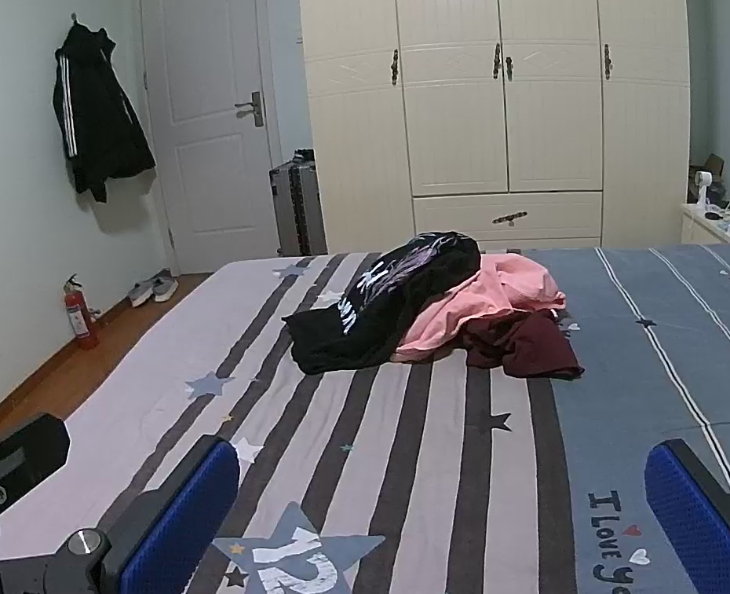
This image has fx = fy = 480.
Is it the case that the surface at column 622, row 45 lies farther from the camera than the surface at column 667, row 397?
yes
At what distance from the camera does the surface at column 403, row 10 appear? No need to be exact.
167 cm
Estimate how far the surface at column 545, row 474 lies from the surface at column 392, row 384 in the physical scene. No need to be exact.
33 cm
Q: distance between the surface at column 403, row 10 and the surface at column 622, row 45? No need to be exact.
87 cm
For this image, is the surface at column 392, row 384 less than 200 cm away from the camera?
yes
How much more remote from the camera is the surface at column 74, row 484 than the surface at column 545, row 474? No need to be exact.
9 cm
